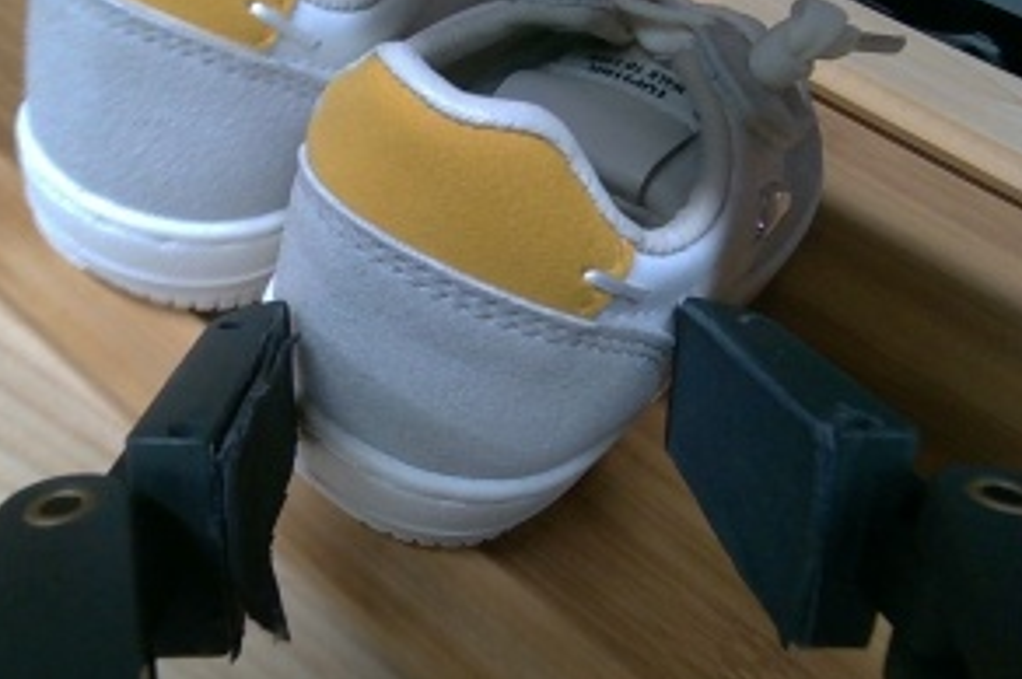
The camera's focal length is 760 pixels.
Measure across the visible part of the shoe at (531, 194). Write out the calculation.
Real size ≈ 4.6 cm
Edge pixels: (378, 50), (671, 326)
Size in the image = √((671 - 378)² + (326 - 50)²) = 403 px
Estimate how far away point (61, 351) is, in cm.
14.0
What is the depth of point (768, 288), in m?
0.184
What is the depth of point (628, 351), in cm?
9.0
